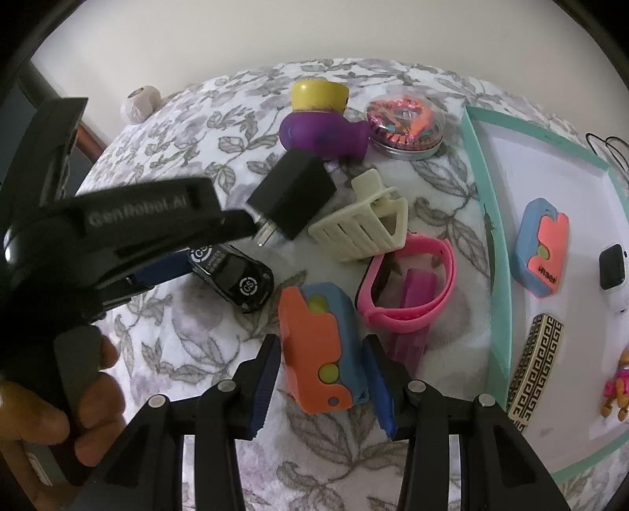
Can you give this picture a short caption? Gripper above assorted small items
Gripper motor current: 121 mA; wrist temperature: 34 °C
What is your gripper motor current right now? My gripper motor current is 121 mA.
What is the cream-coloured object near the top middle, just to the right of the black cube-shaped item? A claw hair clip
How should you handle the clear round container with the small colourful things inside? Grip it gently around its sides and keep it level so the contents don't spill.
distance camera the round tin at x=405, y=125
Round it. Around 16 centimetres.
